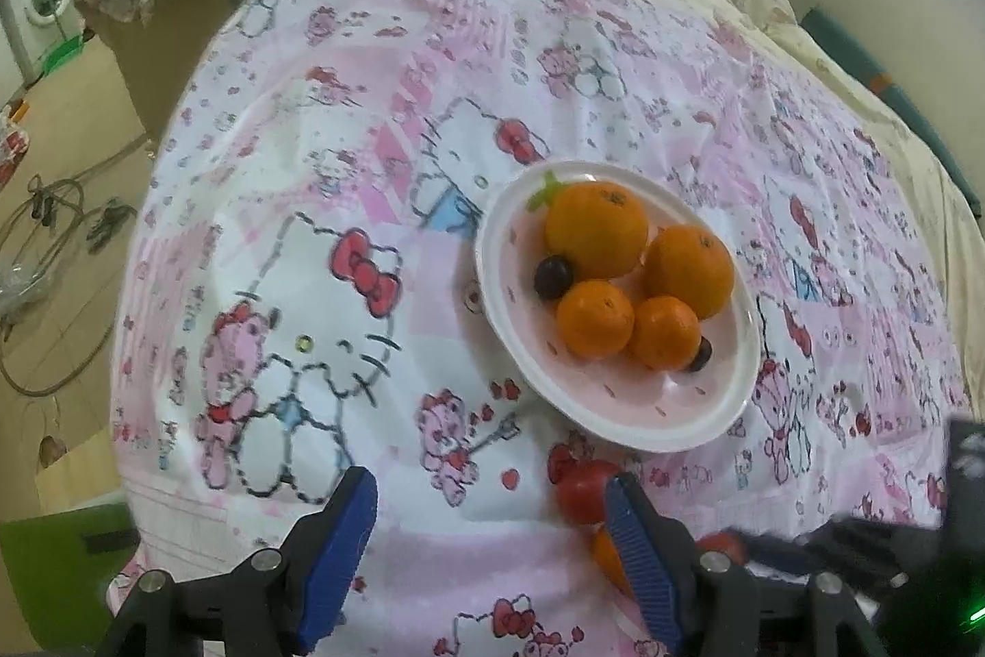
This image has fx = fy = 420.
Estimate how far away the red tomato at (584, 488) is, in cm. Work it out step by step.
True span ≈ 3.2 cm
Endpoints: (573, 523), (594, 459)
Span in pixels = √((594 - 573)² + (523 - 459)²) = 67 px
Distance from the camera = focal length · true span / span in pixels = 420 · 3.2 / 67 = 20.1 cm
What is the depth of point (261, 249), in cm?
18.6
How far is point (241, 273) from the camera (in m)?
0.180
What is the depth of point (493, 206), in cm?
22.3
